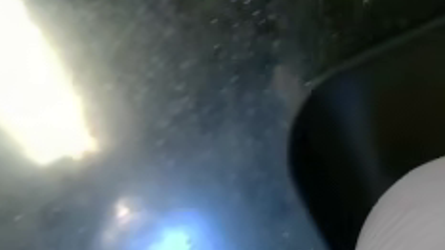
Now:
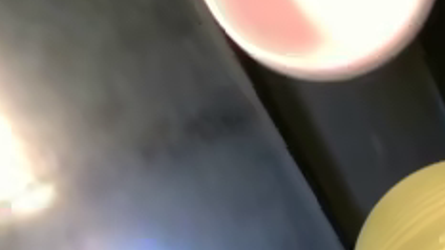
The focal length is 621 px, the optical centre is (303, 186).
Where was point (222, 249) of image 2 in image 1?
out of view
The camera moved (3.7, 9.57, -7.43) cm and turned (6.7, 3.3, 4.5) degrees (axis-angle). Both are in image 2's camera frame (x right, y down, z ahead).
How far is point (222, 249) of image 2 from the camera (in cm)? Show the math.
Match in image 1: out of view, so can't triangulate
Depth by eye ~ 28.8 cm
